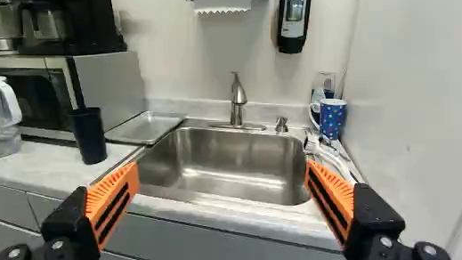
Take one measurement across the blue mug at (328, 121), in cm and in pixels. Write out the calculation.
True span: about 14.3 cm
Edges: (328, 99), (328, 137)
Span in pixels = 137 - 99 = 38 px
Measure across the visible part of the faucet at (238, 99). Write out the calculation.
True span: about 19.2 cm
Edges: (238, 126), (239, 81)
Span in pixels = sqrt((239 - 238)^2 + (126 - 81)^2) = 45 px
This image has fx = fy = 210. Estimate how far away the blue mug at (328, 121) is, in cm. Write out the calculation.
Distance from the camera = focal length * true span / span in pixels = 210 * 14.3 / 38 = 79.0 cm
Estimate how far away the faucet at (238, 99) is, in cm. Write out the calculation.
Distance from the camera = focal length * true span / span in pixels = 210 * 19.2 / 45 = 89.6 cm
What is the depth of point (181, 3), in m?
0.936
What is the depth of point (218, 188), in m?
0.848
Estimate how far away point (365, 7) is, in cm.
67.4
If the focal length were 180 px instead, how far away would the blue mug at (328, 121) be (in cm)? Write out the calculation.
Distance from the camera = focal length * true span / span in pixels = 180 * 14.3 / 38 = 67.7 cm
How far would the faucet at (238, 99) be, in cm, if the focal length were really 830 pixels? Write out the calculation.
Distance from the camera = focal length * true span / span in pixels = 830 * 19.2 / 45 = 354.1 cm
